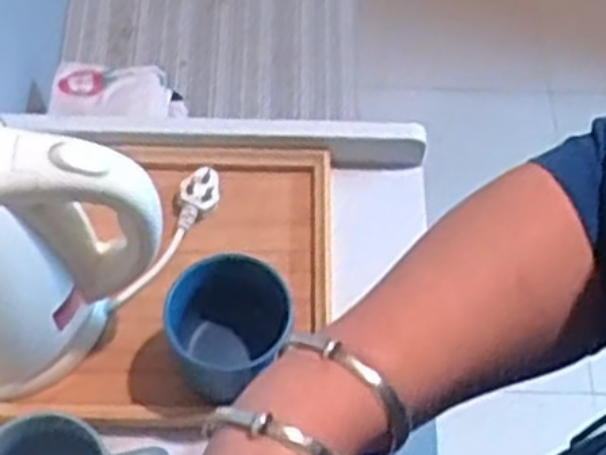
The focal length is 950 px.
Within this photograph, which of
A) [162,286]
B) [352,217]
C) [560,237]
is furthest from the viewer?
[352,217]

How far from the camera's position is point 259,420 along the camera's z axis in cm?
33.1

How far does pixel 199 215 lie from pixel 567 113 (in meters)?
0.960

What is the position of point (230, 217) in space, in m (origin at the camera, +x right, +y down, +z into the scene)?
(-0.054, -0.008, 0.708)

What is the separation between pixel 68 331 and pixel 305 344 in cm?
30.1

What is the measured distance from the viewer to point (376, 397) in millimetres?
352

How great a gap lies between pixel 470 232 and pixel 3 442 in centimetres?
32.3

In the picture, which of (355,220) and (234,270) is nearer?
(234,270)

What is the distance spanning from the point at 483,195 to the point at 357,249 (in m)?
0.372

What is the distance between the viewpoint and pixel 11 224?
0.525 metres

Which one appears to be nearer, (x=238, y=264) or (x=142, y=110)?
(x=238, y=264)

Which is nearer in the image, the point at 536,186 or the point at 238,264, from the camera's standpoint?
the point at 536,186

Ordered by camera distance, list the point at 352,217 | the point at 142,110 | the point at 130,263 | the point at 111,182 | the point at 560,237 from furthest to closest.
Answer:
the point at 142,110 > the point at 352,217 > the point at 130,263 > the point at 111,182 > the point at 560,237

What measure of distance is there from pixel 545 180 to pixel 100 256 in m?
0.311

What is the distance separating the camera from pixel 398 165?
72.1 cm

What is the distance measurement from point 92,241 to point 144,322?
3.49 inches

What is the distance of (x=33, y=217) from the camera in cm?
54.1

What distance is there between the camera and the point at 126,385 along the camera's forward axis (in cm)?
65.1

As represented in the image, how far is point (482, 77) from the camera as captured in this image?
1.456 meters

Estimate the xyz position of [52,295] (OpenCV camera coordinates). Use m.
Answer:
(-0.153, 0.042, 0.583)

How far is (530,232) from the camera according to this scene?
0.388 m

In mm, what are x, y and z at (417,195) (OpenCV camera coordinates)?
(90, -25, 747)

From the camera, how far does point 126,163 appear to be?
53.9cm
